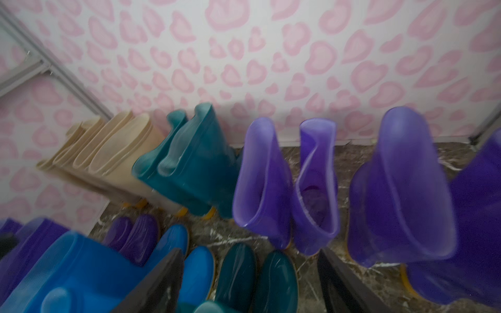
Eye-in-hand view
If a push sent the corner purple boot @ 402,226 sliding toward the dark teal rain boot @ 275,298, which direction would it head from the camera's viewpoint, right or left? left
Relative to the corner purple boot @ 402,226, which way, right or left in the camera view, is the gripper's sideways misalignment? left
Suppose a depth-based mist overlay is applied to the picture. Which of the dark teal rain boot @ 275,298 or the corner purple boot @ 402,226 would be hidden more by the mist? the dark teal rain boot
